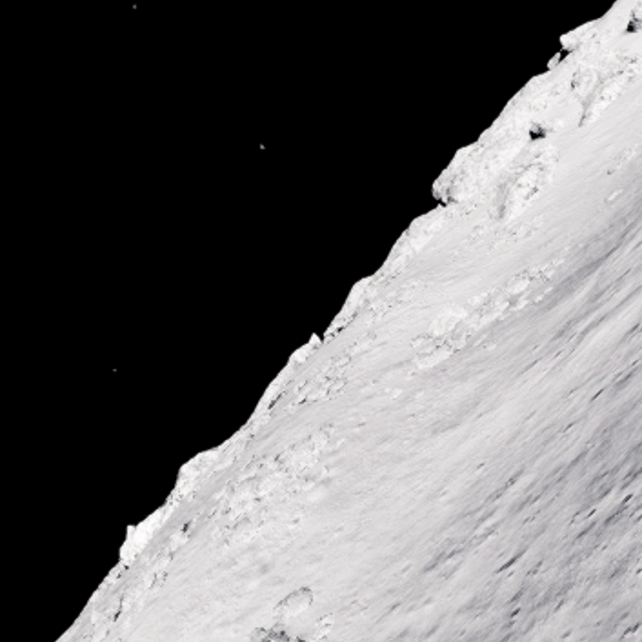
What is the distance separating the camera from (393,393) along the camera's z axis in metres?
31.5

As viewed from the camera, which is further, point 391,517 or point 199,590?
point 199,590

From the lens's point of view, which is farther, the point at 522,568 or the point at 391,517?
the point at 391,517

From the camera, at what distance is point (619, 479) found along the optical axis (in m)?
13.7

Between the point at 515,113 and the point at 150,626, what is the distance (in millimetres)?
69113

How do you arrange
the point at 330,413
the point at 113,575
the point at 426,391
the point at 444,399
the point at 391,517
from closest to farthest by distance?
the point at 391,517 < the point at 444,399 < the point at 426,391 < the point at 330,413 < the point at 113,575

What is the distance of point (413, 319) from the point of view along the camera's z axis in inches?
1685

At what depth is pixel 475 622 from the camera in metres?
14.3

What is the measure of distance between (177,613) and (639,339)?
23.2 meters

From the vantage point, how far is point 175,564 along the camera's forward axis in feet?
111

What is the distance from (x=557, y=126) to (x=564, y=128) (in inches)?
34.2

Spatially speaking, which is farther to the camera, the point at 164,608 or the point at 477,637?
the point at 164,608

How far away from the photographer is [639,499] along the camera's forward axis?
12.6 meters

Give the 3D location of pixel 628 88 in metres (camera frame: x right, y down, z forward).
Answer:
(30.24, -23.05, 55.35)

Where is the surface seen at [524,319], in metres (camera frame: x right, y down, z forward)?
(10.15, -0.32, 29.82)

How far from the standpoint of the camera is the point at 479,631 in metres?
13.9

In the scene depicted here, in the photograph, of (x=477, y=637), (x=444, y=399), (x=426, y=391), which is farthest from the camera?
(x=426, y=391)

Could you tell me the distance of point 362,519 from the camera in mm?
24104

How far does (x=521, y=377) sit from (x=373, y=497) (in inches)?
299

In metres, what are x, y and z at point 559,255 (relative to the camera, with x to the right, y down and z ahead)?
(14.28, -4.16, 35.28)

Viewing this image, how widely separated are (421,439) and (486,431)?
13.5 feet

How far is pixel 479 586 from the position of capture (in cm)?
1530

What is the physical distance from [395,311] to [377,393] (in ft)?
48.7
